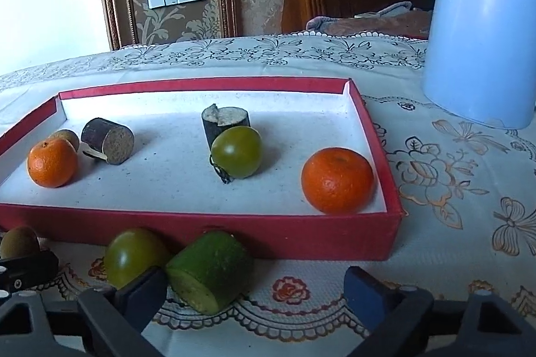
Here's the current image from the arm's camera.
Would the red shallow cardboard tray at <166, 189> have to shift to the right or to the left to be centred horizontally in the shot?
Right.
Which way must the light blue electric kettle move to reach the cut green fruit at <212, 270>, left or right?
Left.
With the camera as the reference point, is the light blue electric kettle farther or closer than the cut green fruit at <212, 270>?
Farther.
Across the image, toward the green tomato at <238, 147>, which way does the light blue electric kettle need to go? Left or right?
Left.
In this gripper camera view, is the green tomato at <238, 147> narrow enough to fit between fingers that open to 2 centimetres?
No.
